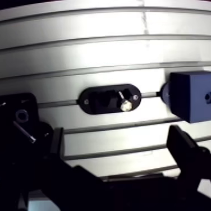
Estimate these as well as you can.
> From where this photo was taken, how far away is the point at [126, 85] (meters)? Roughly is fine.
roughly 0.35 m
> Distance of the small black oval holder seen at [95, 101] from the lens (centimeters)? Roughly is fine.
roughly 34 cm
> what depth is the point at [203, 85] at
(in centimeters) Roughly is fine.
roughly 31 cm
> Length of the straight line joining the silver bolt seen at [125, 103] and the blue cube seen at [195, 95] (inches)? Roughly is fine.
roughly 4 in
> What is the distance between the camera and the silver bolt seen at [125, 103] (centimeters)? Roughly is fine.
roughly 31 cm
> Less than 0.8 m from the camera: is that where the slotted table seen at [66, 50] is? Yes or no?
yes
